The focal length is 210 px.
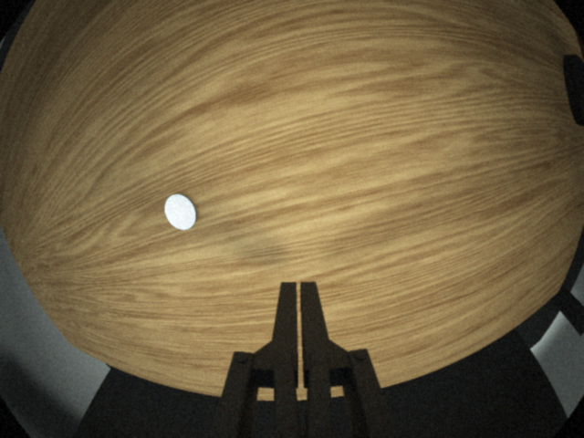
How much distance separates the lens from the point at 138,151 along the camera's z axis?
0.363 feet

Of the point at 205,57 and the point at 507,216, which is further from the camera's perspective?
the point at 507,216

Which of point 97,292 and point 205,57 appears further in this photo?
point 97,292

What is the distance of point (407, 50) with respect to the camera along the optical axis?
80 mm

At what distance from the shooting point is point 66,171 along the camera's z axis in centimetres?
11.7

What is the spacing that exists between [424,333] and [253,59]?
0.27m

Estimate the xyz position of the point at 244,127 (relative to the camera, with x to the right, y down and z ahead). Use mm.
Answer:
(-26, -49, 105)

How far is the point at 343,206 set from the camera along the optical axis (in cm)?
11.9

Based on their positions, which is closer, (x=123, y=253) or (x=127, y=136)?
(x=127, y=136)

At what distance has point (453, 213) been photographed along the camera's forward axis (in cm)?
11.5

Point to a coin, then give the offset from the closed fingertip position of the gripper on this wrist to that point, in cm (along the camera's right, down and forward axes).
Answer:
(181, 211), offset (-7.5, -4.7, 1.1)

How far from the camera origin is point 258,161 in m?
0.11

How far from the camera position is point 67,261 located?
0.17 meters

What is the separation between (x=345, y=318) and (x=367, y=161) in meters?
0.12

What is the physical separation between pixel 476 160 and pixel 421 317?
0.14 m

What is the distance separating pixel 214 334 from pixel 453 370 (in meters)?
0.53

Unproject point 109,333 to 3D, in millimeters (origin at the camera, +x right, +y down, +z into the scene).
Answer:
(-304, 190, 221)

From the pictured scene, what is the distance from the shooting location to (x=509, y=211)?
0.361ft
